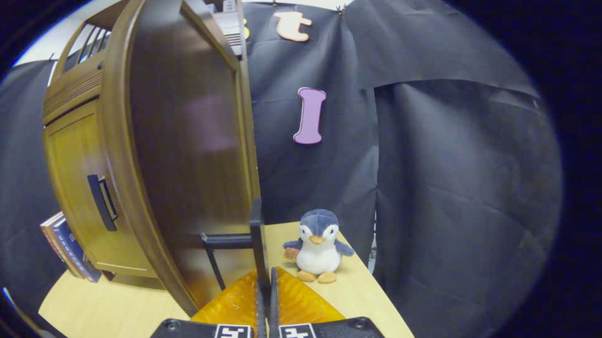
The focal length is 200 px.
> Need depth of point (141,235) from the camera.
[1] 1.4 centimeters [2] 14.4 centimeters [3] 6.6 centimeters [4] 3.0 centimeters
3
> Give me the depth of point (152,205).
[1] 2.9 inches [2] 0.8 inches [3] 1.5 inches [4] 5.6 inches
1
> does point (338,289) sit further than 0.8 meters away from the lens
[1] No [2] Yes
1
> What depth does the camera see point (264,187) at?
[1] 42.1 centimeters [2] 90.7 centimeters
2
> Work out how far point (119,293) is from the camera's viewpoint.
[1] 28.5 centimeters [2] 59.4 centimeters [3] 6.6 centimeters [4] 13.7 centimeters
1
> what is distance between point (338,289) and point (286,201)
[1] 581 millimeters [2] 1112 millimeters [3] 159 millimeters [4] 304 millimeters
1
